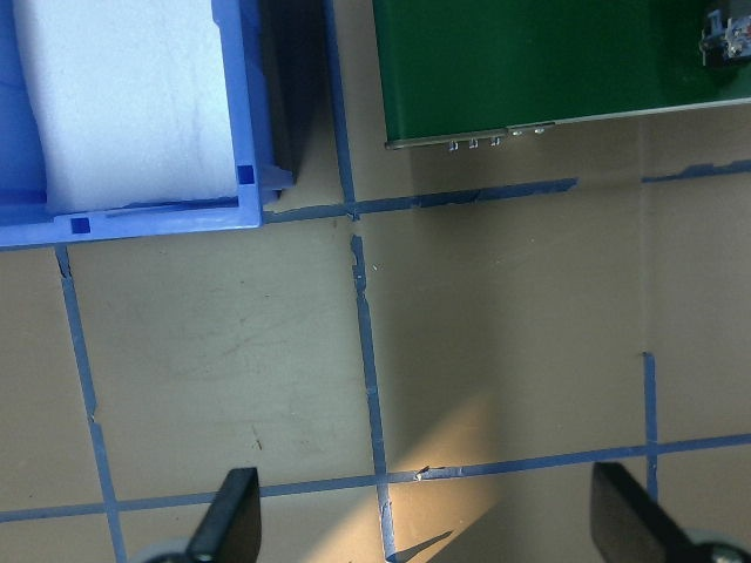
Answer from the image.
the blue bin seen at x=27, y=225 side relative to gripper (left/right): left
wrist image vertical delta from the tool axis to the blue bin: 3 inches up
the blue bin forward offset from fingertips along the gripper's axis: 6 inches
